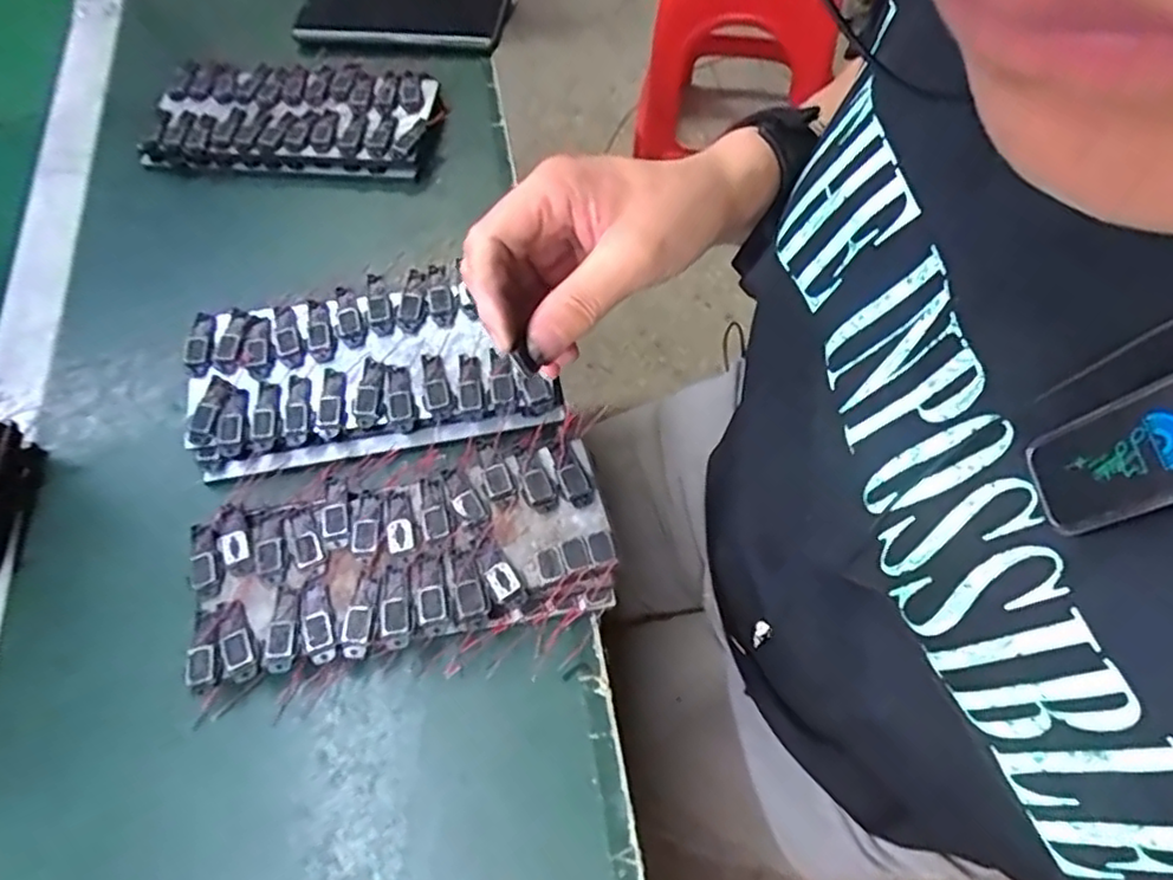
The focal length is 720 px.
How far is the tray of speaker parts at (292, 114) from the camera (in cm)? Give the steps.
Opposite edges: (157, 110), (443, 121)
Physical size ~ 20.4 cm
Size in pixels = sqrt((443 - 157)**2 + (121 - 110)**2) = 286 px
Depth = focal length * physical size / size in pixels = 720 * 20.4 / 286 = 51.4 cm
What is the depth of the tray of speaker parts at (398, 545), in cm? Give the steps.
Opposite edges: (193, 592), (604, 508)
Physical size ~ 20.5 cm
Size in pixels = sqrt((604 - 193)**2 + (592 - 508)**2) = 419 px
Depth = focal length * physical size / size in pixels = 720 * 20.5 / 419 = 35.2 cm
